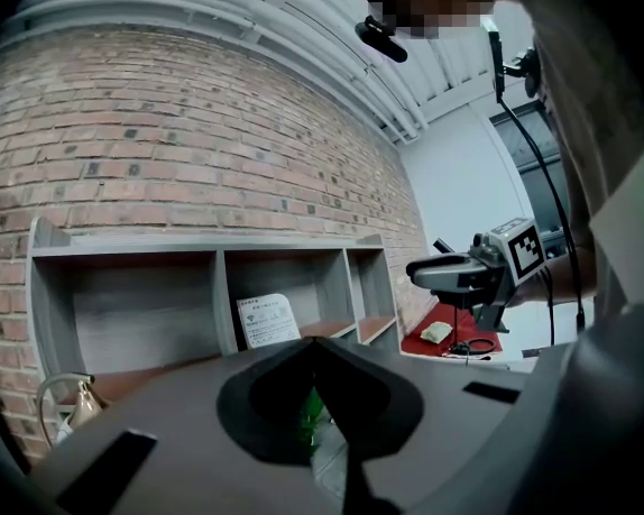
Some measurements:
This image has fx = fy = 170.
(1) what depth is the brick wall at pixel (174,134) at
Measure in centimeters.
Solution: roughly 30.6 cm
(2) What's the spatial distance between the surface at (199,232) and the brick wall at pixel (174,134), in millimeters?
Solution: roughly 315 mm
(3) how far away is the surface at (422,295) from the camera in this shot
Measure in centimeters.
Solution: roughly 132.9 cm
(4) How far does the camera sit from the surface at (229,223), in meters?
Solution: roughly 0.397 m
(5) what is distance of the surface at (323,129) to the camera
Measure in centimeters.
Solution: roughly 80.5 cm
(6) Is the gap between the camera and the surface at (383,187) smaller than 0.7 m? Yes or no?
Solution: no
